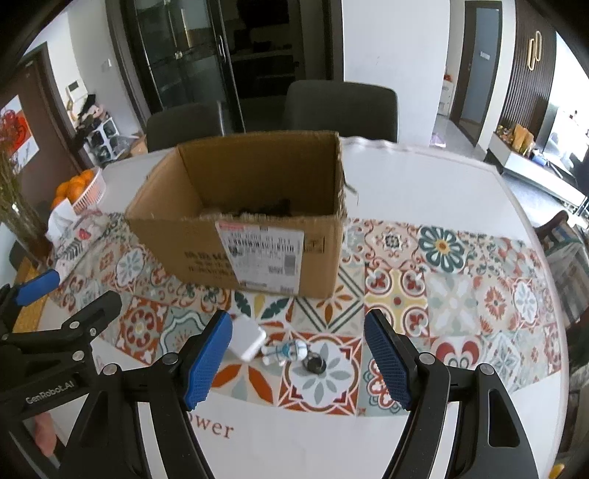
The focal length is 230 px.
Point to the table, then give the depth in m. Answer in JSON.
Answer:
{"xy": [423, 192], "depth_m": 0.397}

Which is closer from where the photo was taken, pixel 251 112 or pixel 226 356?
pixel 226 356

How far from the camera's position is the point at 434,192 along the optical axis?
395 mm

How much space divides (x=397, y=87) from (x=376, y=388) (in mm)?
1432

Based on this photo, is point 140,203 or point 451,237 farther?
point 451,237

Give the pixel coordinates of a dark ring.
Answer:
[314, 365]

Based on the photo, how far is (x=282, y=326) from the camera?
275 mm

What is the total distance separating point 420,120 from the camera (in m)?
1.103

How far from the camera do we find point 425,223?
13.80 inches

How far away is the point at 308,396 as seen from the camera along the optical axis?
22.2 cm

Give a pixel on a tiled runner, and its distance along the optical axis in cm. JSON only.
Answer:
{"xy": [405, 295], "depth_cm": 28.2}

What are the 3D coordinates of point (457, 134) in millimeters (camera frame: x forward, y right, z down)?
(2118, 2091, -1559)

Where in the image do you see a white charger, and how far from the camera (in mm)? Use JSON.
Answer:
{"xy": [249, 339], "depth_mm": 238}

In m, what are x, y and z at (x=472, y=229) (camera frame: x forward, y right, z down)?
(0.336, 0.331, -0.046)

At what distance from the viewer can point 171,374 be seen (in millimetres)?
67

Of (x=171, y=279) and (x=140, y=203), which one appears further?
(x=171, y=279)

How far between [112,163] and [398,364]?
3.618 feet

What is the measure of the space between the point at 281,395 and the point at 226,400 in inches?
2.69

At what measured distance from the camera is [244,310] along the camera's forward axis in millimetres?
290

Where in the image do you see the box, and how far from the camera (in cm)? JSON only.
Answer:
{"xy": [258, 236], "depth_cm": 18.7}

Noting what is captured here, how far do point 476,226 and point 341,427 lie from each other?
415 millimetres

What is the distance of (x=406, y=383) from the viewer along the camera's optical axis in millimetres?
66
